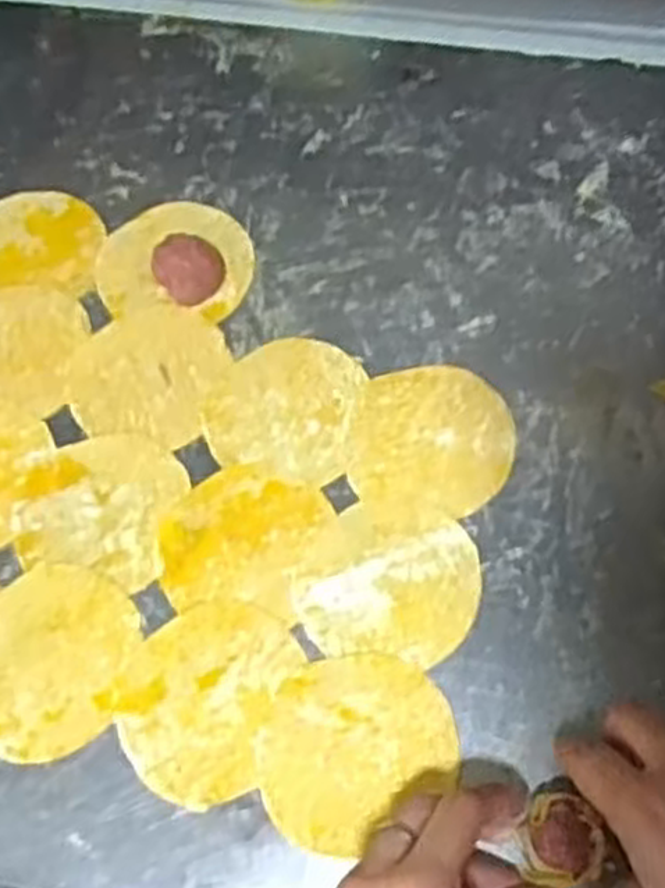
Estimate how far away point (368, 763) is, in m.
0.454
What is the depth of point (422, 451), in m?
0.517
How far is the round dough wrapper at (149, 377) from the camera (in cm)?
54.3
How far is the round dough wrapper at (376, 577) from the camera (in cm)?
48.9
